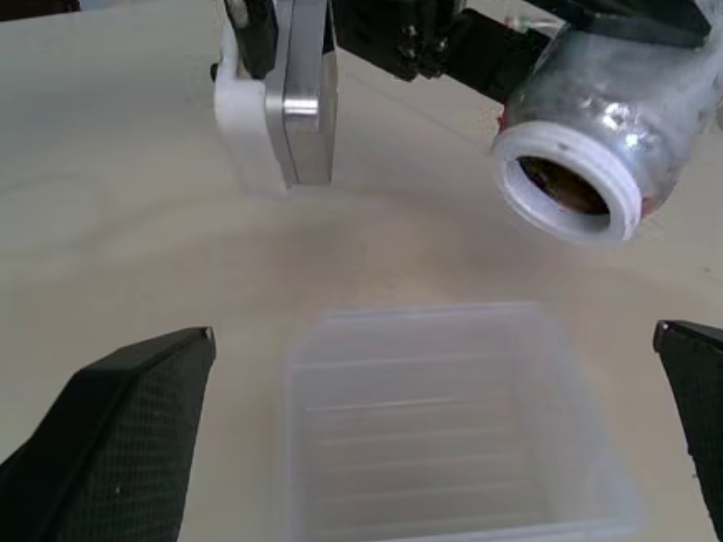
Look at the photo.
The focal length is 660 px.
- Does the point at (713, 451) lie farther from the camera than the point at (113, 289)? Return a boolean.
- False
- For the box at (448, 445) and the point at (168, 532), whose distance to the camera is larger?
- Seen from the camera, of the box at (448, 445) and the point at (168, 532) the further one is the box at (448, 445).
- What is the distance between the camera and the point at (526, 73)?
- From where the picture was taken, the point at (526, 73) is about 8.5 inches away.
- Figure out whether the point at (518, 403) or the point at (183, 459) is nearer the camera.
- The nearer to the camera, of the point at (183, 459) and the point at (518, 403), is the point at (183, 459).
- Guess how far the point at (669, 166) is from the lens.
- Along the camera's viewing axis, the point at (669, 166) is 6.7 inches out.
